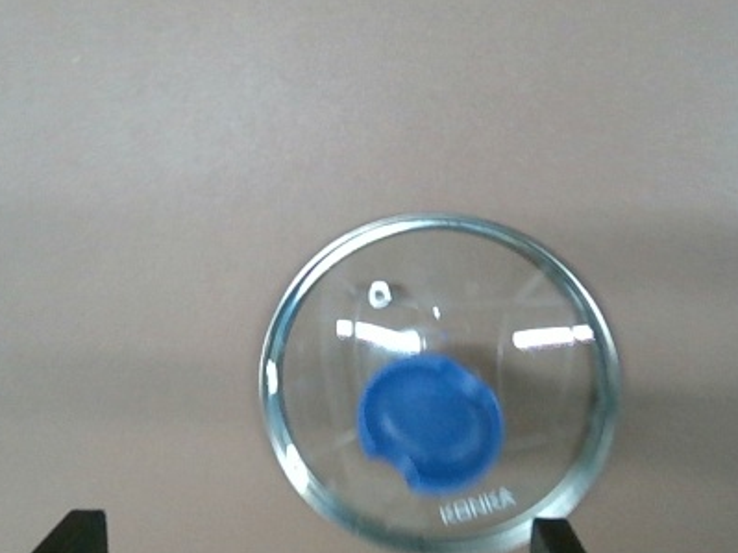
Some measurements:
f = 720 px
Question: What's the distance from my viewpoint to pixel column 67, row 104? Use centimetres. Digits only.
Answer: 36.0

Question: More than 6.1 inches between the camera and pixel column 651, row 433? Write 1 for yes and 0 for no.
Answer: 1

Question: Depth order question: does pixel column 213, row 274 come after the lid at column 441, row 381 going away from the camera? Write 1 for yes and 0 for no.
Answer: 1

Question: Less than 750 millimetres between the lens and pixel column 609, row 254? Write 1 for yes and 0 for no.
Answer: 1

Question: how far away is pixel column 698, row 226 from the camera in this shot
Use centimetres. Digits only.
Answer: 32.9

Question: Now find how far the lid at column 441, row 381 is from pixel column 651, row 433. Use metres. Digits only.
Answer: 0.117

